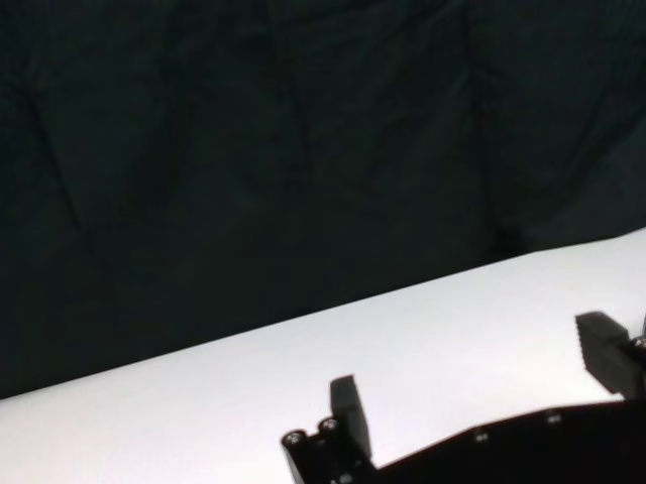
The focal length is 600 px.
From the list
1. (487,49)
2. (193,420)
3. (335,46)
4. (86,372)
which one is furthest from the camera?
(86,372)

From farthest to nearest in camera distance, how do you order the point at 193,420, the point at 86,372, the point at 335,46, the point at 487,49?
the point at 86,372
the point at 487,49
the point at 335,46
the point at 193,420

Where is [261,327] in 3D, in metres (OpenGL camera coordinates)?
(-0.068, -0.074, -0.600)

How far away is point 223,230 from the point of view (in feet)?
1.81

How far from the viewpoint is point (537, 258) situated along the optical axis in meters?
0.59

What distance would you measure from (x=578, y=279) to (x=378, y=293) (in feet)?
0.61

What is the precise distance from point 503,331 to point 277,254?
215mm

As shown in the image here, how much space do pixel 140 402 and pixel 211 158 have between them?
219 millimetres

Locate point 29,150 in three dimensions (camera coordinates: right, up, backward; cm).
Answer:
(-25.1, 8.6, -51.3)

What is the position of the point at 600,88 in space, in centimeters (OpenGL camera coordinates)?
(24.3, 14.9, -55.2)

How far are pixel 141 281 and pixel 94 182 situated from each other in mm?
100

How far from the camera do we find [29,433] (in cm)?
52.5

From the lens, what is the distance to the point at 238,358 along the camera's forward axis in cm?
55.2

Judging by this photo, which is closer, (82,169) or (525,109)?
(82,169)

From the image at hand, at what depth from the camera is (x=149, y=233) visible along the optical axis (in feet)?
1.79

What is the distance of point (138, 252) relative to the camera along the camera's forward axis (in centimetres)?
55.2

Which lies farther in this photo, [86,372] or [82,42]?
[86,372]

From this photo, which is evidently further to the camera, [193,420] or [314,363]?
[314,363]

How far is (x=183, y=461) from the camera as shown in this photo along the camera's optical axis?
0.42m

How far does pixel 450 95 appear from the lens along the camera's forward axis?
55.4 centimetres

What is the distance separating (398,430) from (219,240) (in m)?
0.25

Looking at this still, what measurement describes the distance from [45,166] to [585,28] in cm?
47.9

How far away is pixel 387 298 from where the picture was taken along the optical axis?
1.946ft
